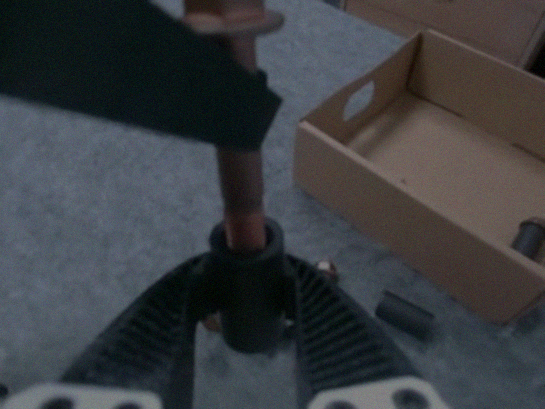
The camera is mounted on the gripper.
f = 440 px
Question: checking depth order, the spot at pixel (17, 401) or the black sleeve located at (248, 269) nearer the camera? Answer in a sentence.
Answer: For the spot at pixel (17, 401) versus the black sleeve located at (248, 269), closer to the camera is the spot at pixel (17, 401).

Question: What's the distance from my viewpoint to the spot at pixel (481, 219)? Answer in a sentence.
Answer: As far as I can tell, the spot at pixel (481, 219) is 33.3 centimeters from the camera.

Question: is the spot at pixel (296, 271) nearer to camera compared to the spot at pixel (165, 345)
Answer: No

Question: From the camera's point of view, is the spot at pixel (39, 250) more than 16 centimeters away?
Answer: Yes

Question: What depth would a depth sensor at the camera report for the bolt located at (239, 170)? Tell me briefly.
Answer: The bolt located at (239, 170) sits 10.3 centimeters from the camera.

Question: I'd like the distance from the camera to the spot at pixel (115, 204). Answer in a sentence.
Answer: The spot at pixel (115, 204) appears at a camera distance of 34.7 centimeters.

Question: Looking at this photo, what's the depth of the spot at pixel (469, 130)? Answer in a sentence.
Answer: Relative to the camera, the spot at pixel (469, 130) sits at a depth of 39.0 centimeters.

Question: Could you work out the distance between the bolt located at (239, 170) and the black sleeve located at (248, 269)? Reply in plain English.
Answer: Straight-line distance, the bolt located at (239, 170) to the black sleeve located at (248, 269): 2.7 centimeters.

